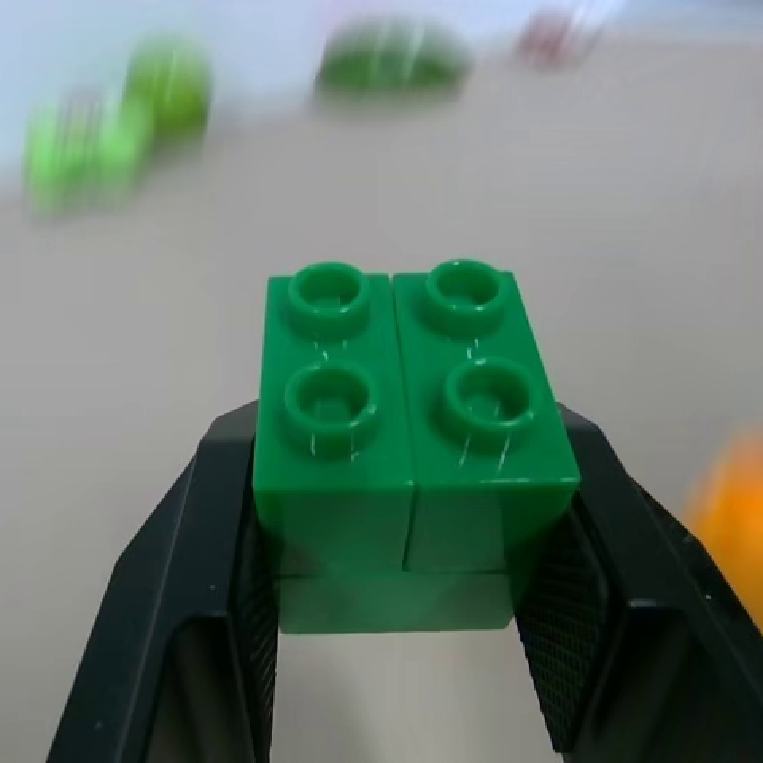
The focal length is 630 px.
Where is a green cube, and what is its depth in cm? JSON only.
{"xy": [334, 476], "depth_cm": 6.4}
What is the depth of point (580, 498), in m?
0.068
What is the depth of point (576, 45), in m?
0.708
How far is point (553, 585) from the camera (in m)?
0.070
